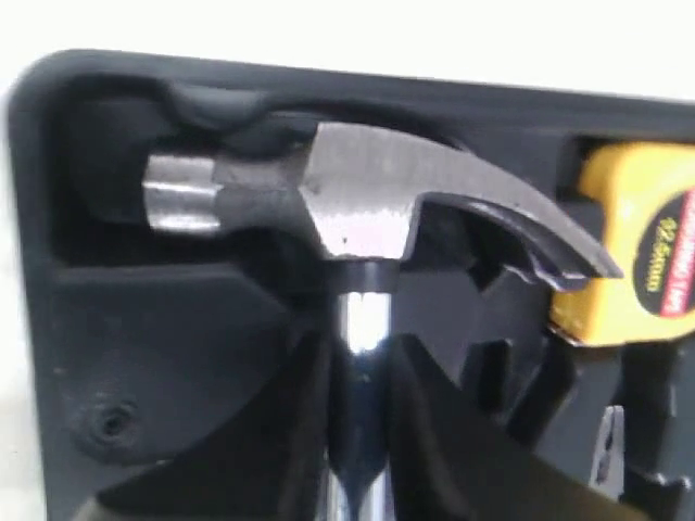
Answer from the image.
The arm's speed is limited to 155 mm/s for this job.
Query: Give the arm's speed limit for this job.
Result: 155 mm/s
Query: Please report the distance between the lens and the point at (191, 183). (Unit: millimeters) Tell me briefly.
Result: About 104 mm from the camera.
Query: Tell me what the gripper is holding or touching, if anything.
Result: The gripper's dark fingers appear to be around the handle of the hammer.
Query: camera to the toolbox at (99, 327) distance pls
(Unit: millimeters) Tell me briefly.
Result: Roughly 109 mm from the viewpoint.
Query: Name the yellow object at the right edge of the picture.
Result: It is a tape measure.
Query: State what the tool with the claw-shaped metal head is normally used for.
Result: Driving and pulling out nails
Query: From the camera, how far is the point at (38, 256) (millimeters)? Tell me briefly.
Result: 102 mm.
